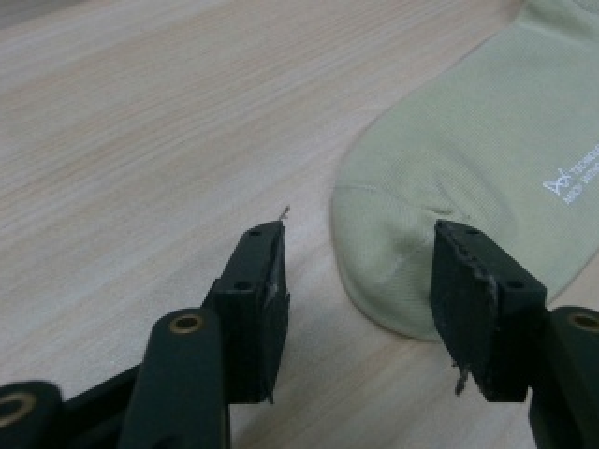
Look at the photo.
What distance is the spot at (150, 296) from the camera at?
112 millimetres
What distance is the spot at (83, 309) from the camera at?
110 millimetres
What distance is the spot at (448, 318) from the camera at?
81 millimetres
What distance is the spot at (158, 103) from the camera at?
141 millimetres
